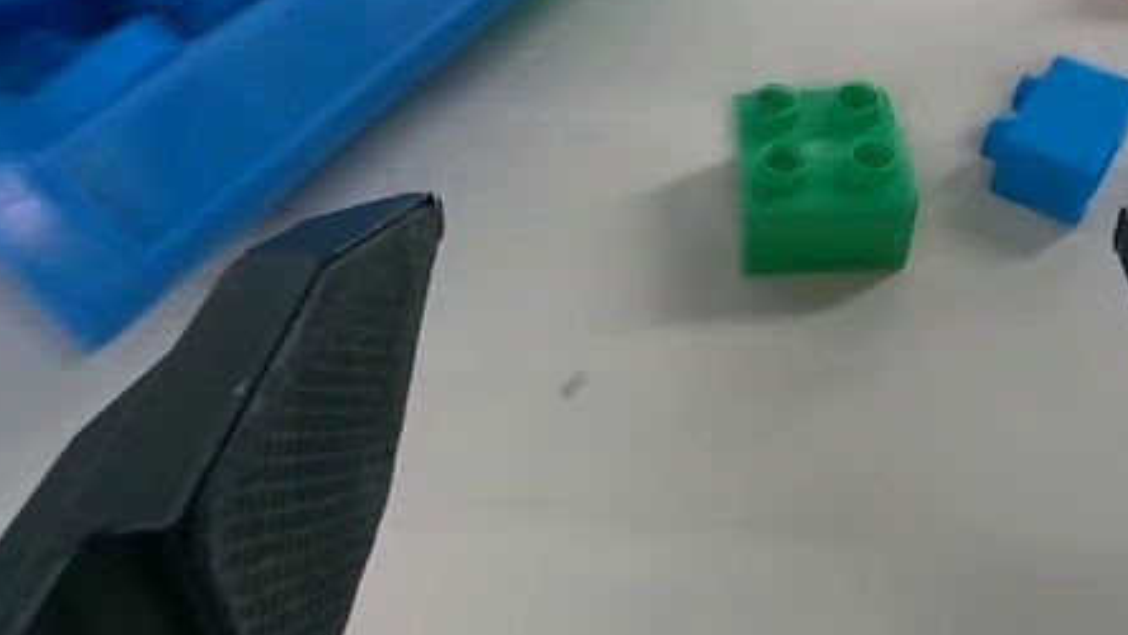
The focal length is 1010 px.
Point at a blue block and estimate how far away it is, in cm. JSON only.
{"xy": [1053, 148], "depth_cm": 19.4}
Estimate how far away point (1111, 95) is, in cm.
20.4
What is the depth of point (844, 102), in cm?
19.7
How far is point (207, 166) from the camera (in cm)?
16.6
